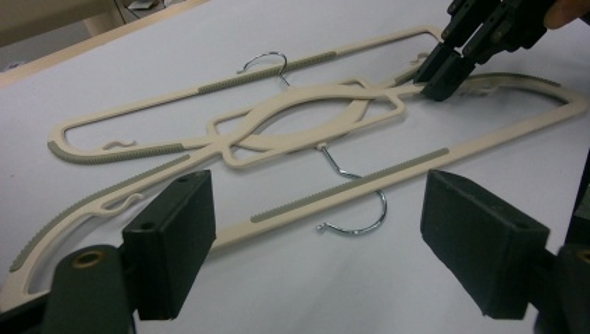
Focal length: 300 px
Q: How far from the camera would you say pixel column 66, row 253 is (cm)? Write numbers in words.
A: nineteen centimetres
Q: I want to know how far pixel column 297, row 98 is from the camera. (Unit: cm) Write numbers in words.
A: twenty-eight centimetres
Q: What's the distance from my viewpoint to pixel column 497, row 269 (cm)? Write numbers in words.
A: seven centimetres
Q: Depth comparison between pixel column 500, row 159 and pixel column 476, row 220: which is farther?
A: pixel column 500, row 159
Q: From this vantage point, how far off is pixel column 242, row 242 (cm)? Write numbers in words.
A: nineteen centimetres
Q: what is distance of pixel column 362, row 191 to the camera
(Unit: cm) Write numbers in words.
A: twenty-one centimetres
